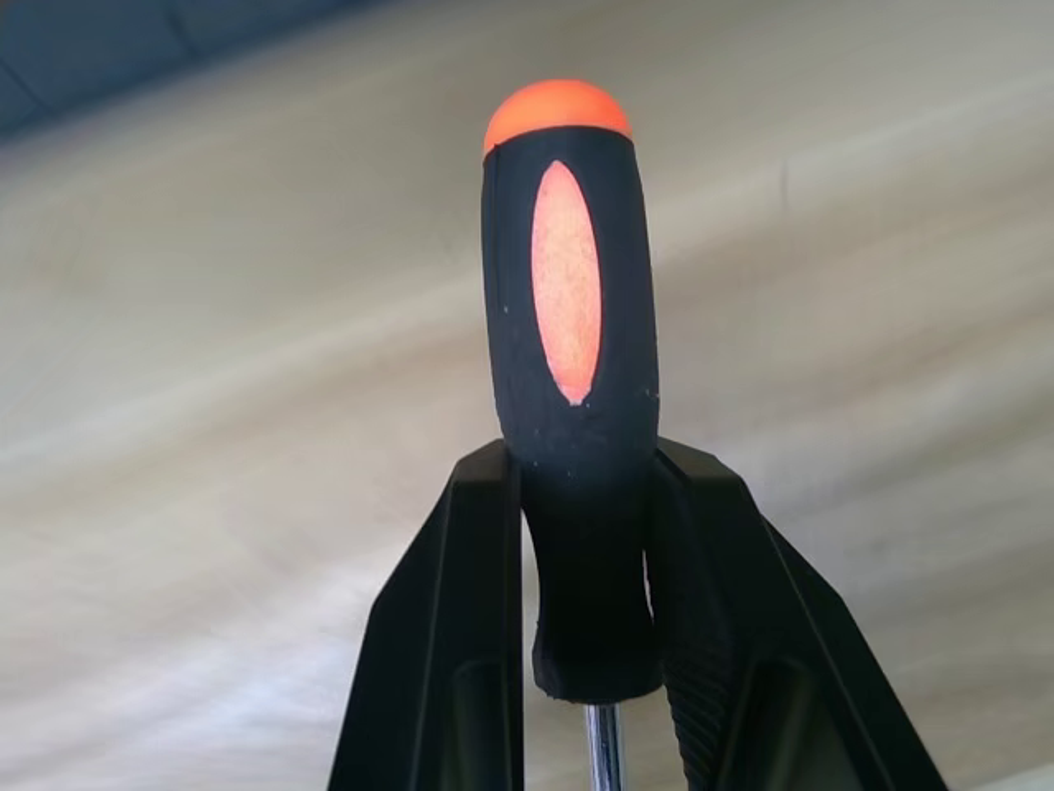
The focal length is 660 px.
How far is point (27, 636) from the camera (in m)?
0.163
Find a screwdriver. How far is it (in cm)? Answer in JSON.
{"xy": [565, 229], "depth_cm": 8.0}
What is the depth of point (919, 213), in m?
0.155
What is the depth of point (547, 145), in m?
0.081
